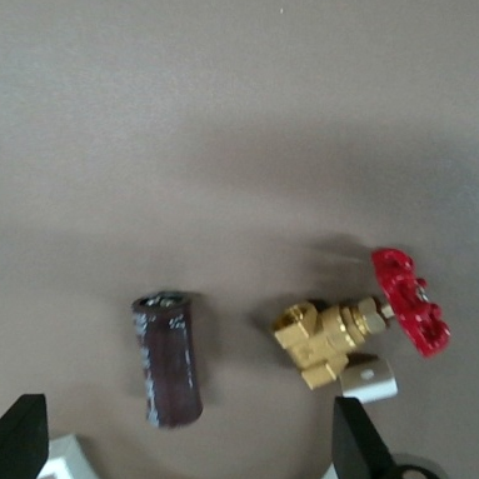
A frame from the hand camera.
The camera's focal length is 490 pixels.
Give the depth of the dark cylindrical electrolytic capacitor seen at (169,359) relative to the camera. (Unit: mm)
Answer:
229
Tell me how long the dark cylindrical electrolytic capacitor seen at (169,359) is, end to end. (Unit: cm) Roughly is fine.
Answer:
7
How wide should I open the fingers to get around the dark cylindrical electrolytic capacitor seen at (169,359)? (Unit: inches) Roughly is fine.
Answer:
1
